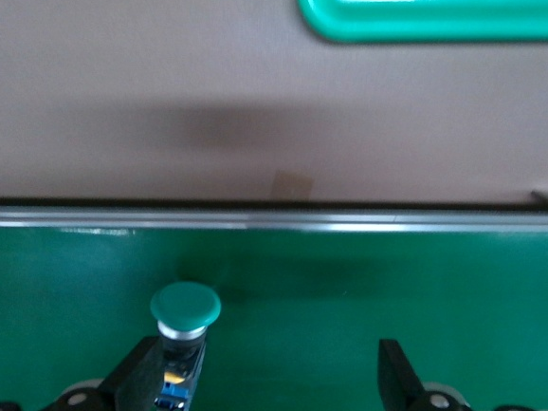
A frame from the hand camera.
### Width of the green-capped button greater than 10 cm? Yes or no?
no

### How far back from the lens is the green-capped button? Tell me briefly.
About 20.9 cm from the camera.

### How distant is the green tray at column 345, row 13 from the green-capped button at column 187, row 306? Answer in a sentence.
It comes to 19.8 cm.

